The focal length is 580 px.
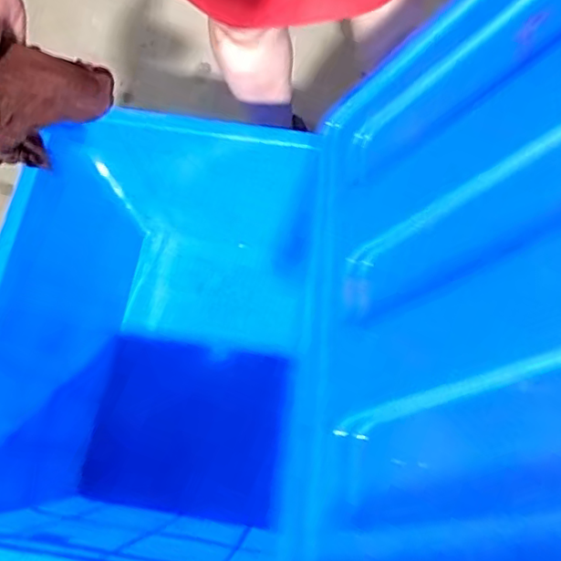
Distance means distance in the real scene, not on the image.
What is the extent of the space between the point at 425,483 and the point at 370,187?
0.28 m

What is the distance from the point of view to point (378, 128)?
0.57 metres

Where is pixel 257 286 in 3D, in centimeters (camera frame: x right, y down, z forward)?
(-3.7, 0.8, 101.7)

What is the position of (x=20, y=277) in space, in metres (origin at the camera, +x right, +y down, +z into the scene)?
(-0.294, -0.005, 0.684)

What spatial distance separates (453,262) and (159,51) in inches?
35.72

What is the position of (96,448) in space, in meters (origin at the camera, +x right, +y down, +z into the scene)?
(-0.288, 0.261, 0.959)

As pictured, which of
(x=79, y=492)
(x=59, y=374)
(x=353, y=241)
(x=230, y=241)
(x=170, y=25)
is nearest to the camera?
(x=353, y=241)

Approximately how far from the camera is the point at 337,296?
52.8 centimetres

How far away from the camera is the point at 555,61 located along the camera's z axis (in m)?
0.40

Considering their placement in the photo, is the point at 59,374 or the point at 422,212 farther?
the point at 59,374

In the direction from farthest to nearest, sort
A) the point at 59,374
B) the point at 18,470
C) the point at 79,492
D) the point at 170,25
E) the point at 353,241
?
1. the point at 170,25
2. the point at 79,492
3. the point at 59,374
4. the point at 18,470
5. the point at 353,241

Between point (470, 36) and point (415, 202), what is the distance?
0.16m

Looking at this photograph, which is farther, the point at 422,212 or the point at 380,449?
the point at 422,212

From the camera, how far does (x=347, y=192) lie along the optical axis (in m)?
0.58

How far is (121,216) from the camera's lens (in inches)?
37.49

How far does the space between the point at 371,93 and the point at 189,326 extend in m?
0.56

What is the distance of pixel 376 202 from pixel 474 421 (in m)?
0.23

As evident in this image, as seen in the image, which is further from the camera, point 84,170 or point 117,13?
point 117,13

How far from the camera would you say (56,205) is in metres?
0.73

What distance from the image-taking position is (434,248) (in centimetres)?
45.3

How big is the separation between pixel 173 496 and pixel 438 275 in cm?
65.1

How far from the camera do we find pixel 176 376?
39.00 inches

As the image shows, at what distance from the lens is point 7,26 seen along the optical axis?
0.47 m
